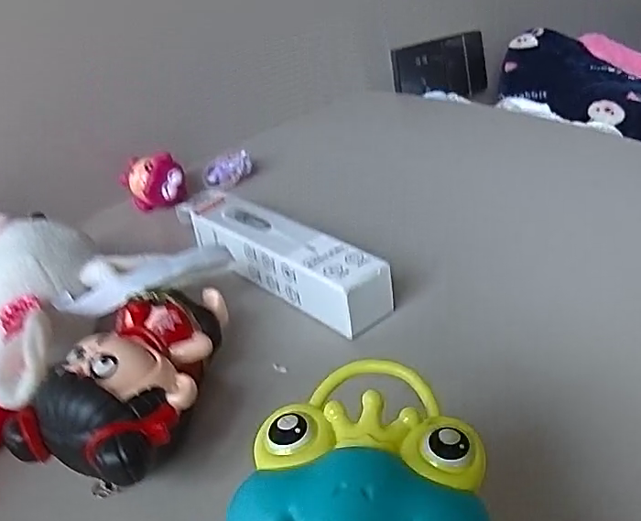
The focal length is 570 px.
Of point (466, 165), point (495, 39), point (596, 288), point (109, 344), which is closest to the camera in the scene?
point (109, 344)

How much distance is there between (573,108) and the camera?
593 mm

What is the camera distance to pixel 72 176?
41.5 cm

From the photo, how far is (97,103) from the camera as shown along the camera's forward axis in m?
0.413

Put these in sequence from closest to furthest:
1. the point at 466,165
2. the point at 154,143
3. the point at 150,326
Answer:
the point at 150,326 < the point at 466,165 < the point at 154,143

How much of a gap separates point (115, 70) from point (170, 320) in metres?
0.294

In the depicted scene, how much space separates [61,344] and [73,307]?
27mm

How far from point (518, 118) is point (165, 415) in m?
0.407

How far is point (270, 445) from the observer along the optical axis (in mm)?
109

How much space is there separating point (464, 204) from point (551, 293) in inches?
4.01

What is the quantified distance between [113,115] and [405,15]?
353 mm

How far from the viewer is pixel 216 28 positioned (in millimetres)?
462

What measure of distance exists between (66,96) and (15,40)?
0.065 m

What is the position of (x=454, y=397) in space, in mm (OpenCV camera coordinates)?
(50, 50, 199)

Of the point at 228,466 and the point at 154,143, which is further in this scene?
the point at 154,143

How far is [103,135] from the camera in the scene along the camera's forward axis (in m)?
0.425

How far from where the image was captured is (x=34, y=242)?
0.237 m

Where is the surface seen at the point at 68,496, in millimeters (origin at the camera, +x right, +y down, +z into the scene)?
(-101, 86, 190)

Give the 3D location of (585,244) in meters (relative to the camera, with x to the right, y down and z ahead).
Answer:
(0.139, -0.014, 0.276)

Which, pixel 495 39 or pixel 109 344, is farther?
pixel 495 39

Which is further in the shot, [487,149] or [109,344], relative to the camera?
[487,149]

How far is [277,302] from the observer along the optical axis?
0.274 metres

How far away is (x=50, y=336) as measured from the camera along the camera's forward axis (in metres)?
0.197
